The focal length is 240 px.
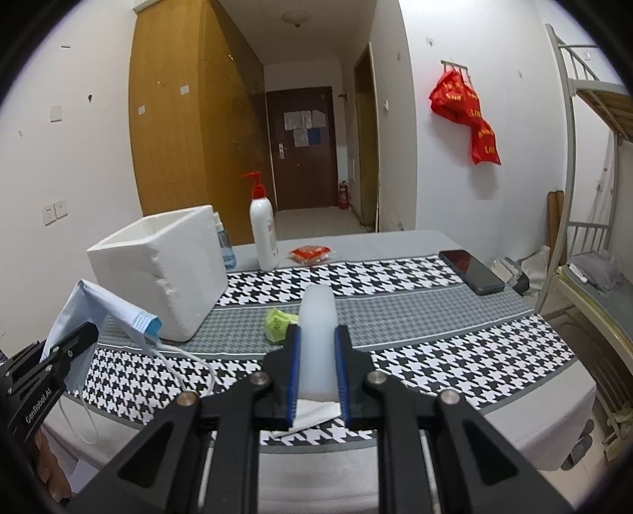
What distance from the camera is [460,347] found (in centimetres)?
26.7

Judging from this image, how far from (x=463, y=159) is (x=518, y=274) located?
85.0cm

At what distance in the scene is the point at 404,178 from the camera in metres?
1.472

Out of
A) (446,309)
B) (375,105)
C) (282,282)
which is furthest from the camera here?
(375,105)

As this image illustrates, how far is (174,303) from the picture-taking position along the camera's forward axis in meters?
0.286

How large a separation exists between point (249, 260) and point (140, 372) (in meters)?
0.354

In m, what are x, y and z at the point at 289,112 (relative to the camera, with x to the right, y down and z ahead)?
(-0.437, -2.487, 3.251)

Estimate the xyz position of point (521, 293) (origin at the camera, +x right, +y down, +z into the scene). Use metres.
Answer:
(1.372, 0.163, 1.193)

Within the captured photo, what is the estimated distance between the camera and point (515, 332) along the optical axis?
0.866ft

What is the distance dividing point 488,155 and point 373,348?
1493mm

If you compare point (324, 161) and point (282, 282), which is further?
point (324, 161)

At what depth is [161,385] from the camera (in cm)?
24.1

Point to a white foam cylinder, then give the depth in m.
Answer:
(317, 336), 0.116 m

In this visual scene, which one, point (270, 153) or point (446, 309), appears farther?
point (270, 153)

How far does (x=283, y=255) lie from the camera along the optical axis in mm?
560

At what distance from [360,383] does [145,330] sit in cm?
14.3

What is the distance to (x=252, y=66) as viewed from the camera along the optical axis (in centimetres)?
218.3

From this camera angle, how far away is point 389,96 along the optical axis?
1394 millimetres
